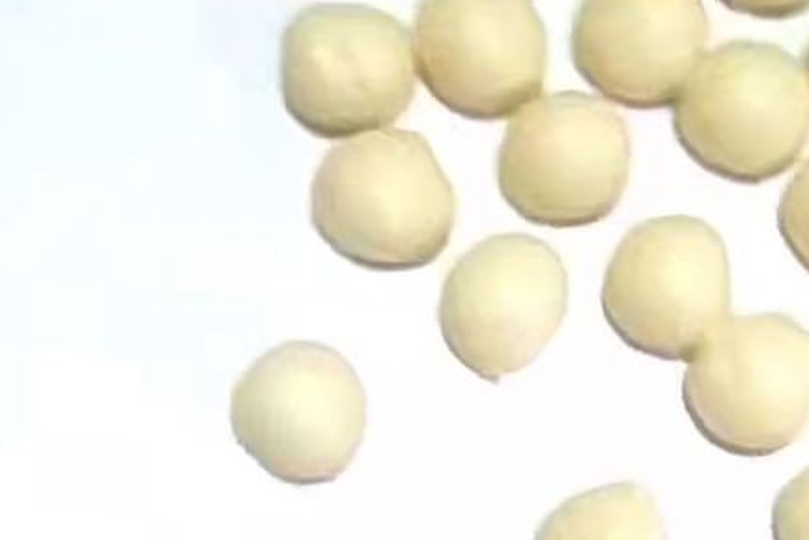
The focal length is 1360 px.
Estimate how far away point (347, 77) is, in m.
0.45
